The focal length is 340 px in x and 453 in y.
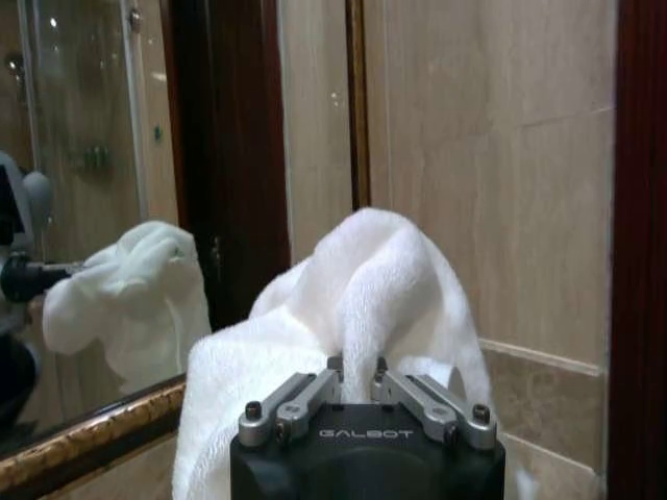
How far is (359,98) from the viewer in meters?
0.64

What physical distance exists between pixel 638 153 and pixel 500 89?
21.6 cm

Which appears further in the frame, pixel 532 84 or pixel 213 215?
pixel 213 215

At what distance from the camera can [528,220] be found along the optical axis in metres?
0.57

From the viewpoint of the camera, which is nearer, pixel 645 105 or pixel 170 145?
pixel 645 105

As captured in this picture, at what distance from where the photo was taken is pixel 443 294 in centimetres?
22.5

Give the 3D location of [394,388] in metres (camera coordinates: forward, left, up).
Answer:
(0.160, -0.028, -0.048)

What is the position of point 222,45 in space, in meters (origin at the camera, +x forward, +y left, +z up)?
(1.351, 0.456, 0.624)

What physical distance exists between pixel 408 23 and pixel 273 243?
1.804 ft

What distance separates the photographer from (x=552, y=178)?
54.0cm

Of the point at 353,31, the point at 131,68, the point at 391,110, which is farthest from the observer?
the point at 131,68

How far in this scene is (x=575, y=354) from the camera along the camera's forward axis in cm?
53.1

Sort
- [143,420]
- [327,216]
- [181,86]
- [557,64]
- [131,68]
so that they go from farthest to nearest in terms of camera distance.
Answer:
[131,68]
[181,86]
[327,216]
[557,64]
[143,420]

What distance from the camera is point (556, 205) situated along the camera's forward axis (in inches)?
21.26

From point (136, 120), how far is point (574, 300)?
1897 millimetres

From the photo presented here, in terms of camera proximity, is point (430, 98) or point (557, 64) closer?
point (557, 64)

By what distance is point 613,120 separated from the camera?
465 millimetres

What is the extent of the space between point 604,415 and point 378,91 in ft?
1.98

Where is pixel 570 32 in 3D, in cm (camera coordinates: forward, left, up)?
(51.3, -35.8, 25.3)

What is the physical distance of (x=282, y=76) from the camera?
97.1 cm

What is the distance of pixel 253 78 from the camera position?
3.888ft

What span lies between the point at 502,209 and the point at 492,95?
6.05 inches

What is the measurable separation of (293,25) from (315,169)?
12.07 inches
